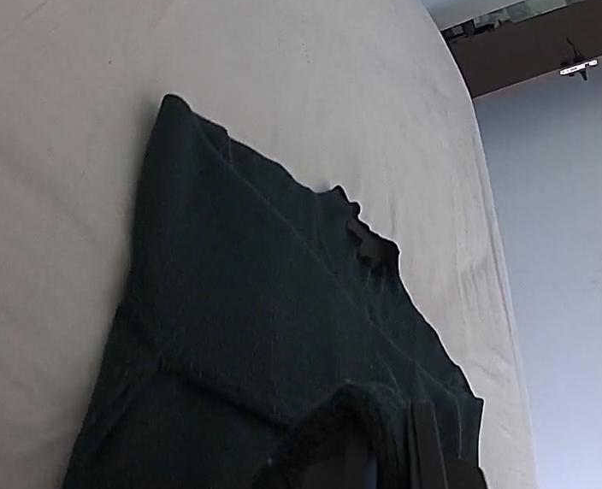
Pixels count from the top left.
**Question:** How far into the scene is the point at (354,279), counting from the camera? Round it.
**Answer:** Roughly 18 in

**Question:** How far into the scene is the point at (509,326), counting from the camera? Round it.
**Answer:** Roughly 36 in

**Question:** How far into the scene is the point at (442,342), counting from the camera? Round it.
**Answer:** Roughly 24 in

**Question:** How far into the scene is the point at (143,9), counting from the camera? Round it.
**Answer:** Roughly 13 in

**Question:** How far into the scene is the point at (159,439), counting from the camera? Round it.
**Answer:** Roughly 9 in

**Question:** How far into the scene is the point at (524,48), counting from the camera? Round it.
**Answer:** Roughly 91 in

